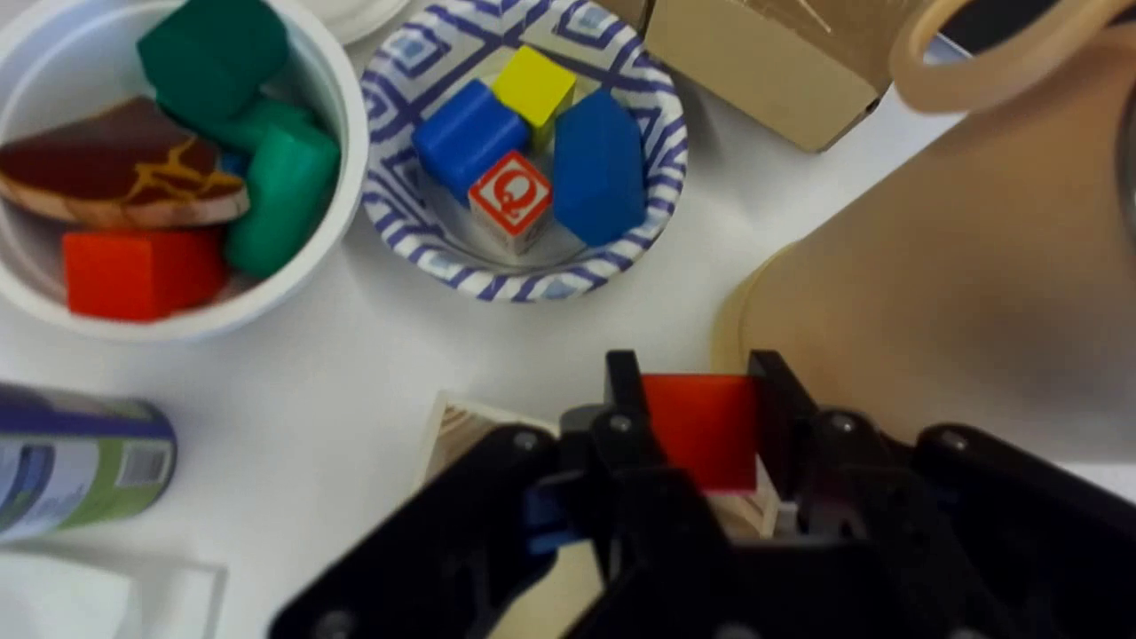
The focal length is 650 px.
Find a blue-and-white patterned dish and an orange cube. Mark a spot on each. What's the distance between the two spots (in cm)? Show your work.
Blue-and-white patterned dish: at (451, 47), depth ~ 30.8 cm
Orange cube: at (144, 273), depth ~ 22.9 cm
Difference in the image plane ~ 14.6 cm
Depth difference = 30.8 - 22.9 = 7.9 cm
Distance = sqrt(difference in the image plane**2 + depth difference**2) = sqrt(14.6**2 + 7.9**2) = 16.6 cm
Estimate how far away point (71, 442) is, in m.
0.217
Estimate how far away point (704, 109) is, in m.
0.339
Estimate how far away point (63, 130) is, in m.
0.254
